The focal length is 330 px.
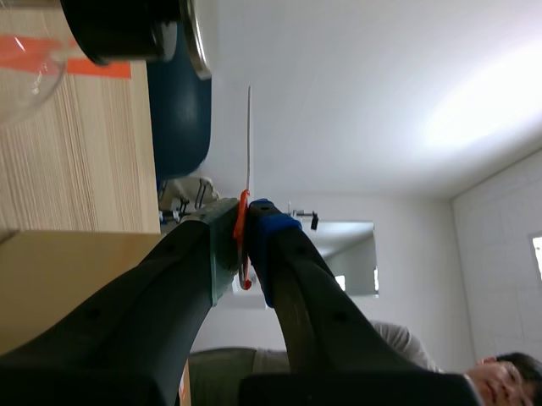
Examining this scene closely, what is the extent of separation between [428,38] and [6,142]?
1312 millimetres

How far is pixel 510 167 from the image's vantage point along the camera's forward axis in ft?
6.901

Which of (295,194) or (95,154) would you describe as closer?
(95,154)

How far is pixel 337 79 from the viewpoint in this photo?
4.569 ft

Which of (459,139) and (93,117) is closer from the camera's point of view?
(93,117)

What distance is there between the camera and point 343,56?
126.7 cm

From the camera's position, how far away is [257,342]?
234.5cm

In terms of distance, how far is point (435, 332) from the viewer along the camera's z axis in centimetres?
243.1

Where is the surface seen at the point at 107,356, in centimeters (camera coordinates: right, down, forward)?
(-3.0, 2.7, 5.7)

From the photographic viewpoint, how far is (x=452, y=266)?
8.377 feet

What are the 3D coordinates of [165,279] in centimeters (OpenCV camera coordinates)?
(-2.6, 1.9, 7.8)

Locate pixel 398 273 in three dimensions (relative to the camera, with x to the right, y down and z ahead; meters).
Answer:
(0.944, 0.563, 2.551)

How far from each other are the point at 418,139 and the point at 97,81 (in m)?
1.769

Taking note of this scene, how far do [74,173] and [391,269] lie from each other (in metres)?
2.558

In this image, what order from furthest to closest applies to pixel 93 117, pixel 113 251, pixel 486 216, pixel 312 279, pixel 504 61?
pixel 486 216
pixel 504 61
pixel 93 117
pixel 113 251
pixel 312 279

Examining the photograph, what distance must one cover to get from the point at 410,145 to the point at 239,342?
173.8 centimetres

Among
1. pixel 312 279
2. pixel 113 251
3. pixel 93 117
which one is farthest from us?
pixel 93 117

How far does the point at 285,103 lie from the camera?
1.553 metres

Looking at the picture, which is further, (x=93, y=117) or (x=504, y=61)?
(x=504, y=61)

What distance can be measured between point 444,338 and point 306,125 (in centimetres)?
191.1

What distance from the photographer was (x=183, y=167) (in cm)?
60.2

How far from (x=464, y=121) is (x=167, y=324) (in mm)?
1893

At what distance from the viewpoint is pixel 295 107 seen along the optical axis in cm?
158.1
